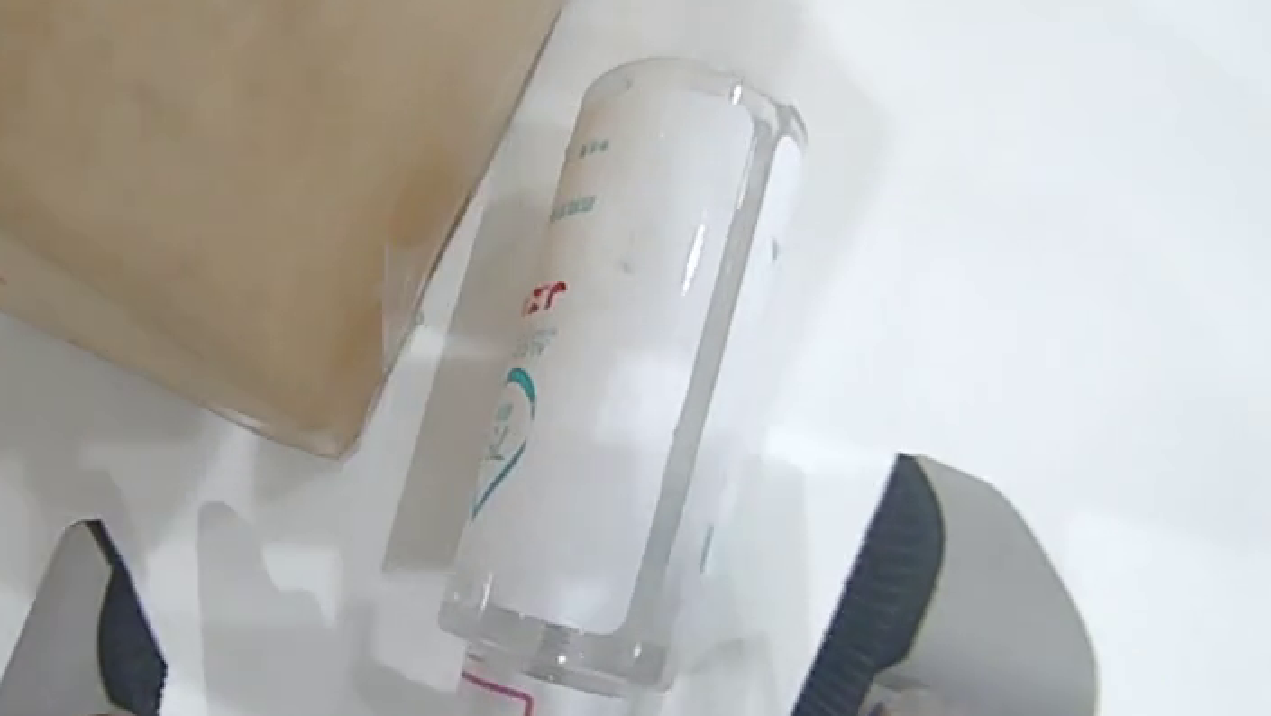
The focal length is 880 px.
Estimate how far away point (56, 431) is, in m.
0.181
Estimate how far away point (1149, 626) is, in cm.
15.7
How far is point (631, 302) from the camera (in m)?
0.134
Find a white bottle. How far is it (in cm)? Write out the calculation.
Pixel: (639, 377)
Endpoints: (502, 397), (738, 463)
Size in the image = sqrt((738 - 502)**2 + (463 - 397)**2) = 245 px
Actual size ~ 3.9 cm
Depth = focal length * actual size / size in the image = 880 * 3.9 / 245 = 14.0 cm
